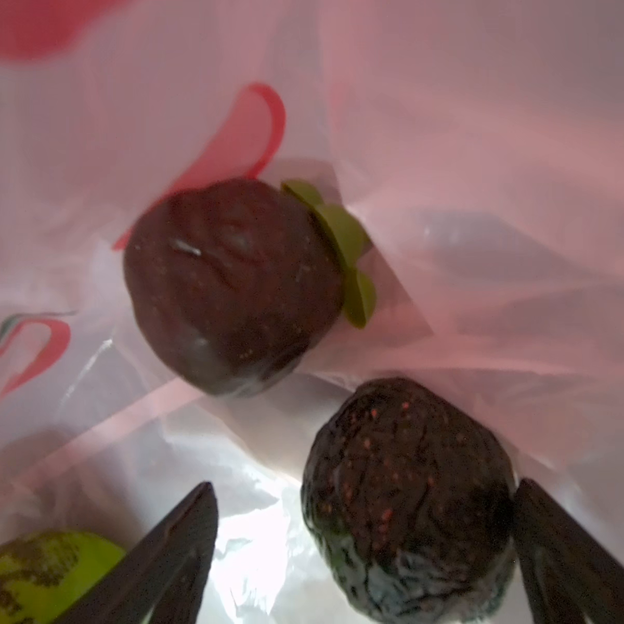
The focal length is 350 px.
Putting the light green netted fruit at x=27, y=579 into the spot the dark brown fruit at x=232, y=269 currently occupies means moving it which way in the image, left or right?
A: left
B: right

B

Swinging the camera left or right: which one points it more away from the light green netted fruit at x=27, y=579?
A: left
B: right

B

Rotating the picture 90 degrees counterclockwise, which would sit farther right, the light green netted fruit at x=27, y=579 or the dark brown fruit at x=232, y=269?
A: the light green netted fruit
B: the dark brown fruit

A

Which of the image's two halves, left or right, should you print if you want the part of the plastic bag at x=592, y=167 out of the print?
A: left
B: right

A

